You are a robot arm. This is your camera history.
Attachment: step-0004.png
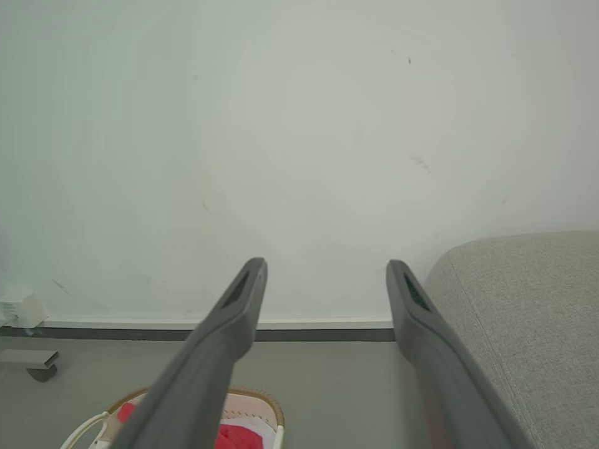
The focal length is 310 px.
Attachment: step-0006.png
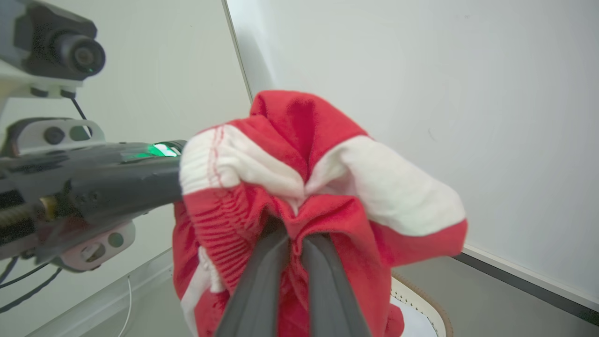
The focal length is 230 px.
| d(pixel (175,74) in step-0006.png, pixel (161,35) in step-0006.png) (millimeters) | 99 |
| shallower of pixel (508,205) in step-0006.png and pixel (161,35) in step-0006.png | pixel (508,205) in step-0006.png |
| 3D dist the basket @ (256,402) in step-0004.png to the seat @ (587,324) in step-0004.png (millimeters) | 449 |
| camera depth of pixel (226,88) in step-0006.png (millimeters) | 697 |
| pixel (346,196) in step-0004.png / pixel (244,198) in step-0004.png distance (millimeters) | 205 |
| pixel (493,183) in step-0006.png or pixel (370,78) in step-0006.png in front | pixel (493,183) in step-0006.png |
